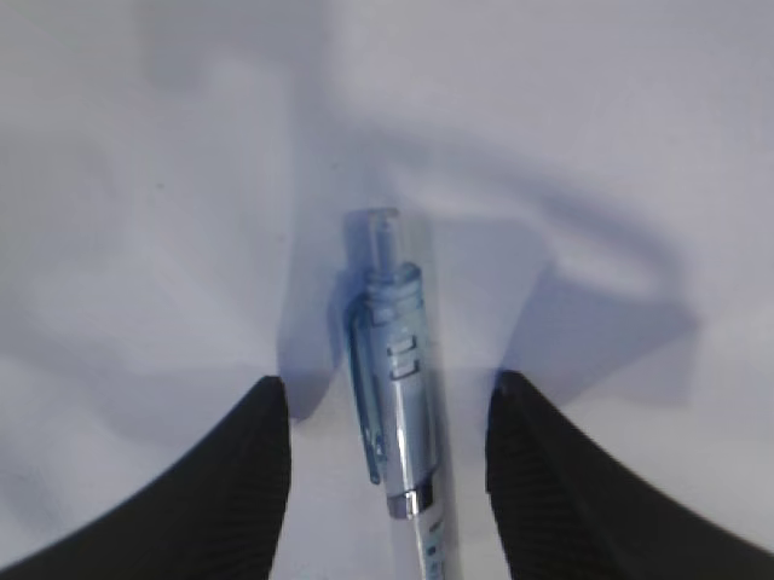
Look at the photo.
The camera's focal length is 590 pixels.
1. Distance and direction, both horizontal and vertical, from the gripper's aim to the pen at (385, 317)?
0.0 cm to the right / 2.1 cm up
